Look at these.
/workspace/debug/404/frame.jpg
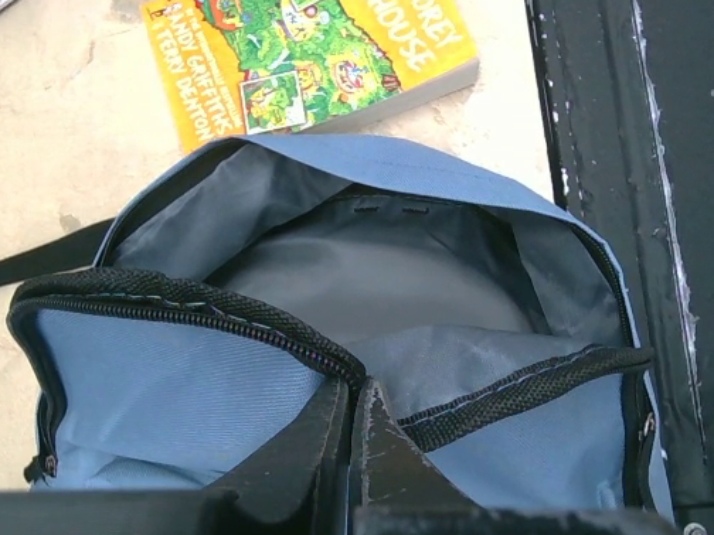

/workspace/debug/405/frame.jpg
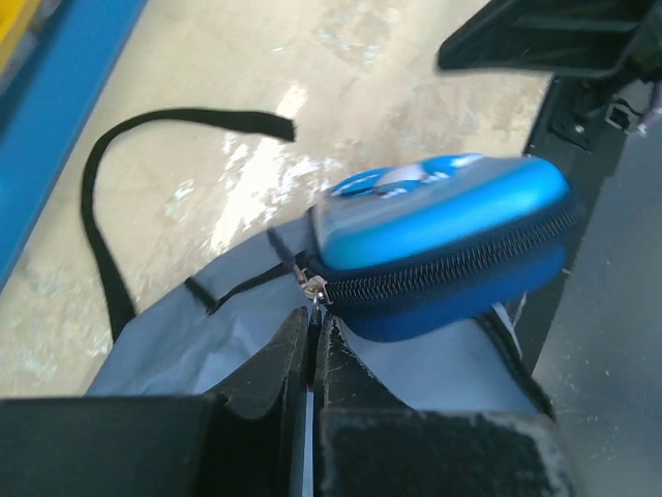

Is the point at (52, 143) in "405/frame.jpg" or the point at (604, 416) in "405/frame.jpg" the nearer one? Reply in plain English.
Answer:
Looks like the point at (52, 143) in "405/frame.jpg".
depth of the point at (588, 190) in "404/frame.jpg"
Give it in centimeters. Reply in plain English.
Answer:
That's 34.9 cm.
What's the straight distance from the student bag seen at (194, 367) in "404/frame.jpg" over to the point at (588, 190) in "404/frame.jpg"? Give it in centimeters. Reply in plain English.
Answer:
Somewhere around 28.4 cm.
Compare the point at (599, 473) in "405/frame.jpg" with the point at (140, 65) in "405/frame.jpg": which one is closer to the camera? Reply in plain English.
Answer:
The point at (140, 65) in "405/frame.jpg" is in front.
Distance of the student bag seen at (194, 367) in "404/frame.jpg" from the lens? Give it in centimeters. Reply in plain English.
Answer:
15.6 cm or so.
